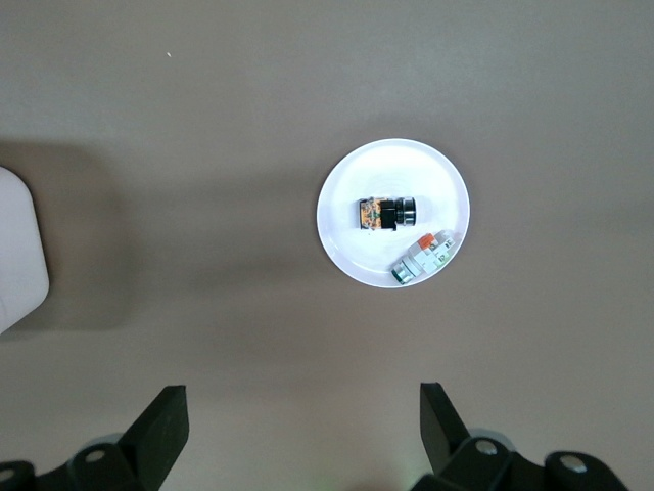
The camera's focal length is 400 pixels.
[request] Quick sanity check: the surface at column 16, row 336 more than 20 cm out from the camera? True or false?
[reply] True
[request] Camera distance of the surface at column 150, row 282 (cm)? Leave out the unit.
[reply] 53.2
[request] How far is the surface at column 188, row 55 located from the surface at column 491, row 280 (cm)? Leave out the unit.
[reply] 46.3
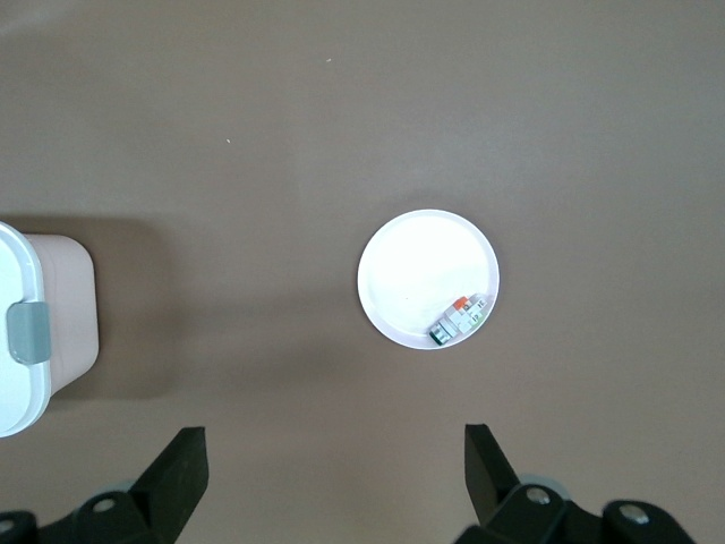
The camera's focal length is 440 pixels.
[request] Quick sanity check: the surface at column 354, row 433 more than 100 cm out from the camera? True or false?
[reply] False
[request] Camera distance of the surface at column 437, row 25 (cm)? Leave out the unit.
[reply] 55.2
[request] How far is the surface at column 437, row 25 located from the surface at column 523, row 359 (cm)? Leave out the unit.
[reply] 45.3
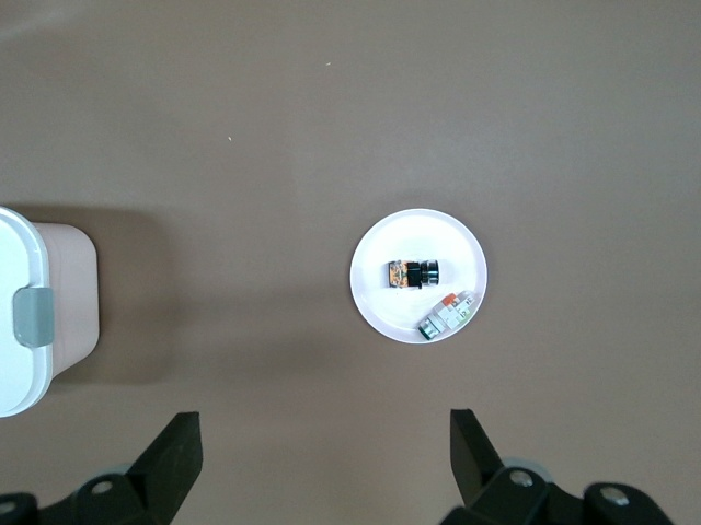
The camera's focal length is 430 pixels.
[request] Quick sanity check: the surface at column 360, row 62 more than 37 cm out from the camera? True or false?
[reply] True
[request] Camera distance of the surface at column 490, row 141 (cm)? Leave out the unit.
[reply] 57.0
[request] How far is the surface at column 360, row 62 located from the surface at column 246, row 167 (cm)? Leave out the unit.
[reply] 20.9
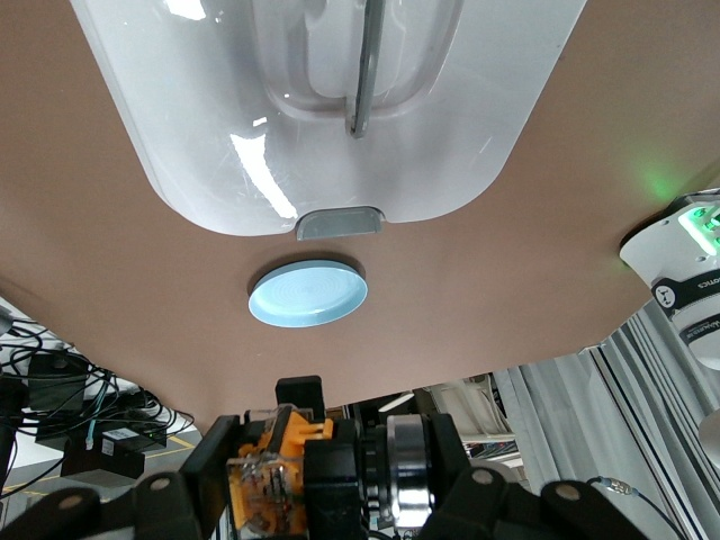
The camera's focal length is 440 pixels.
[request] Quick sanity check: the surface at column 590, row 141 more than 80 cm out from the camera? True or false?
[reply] False
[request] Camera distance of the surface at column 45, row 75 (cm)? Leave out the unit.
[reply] 33.6
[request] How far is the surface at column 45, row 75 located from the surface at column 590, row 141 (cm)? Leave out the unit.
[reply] 55.8
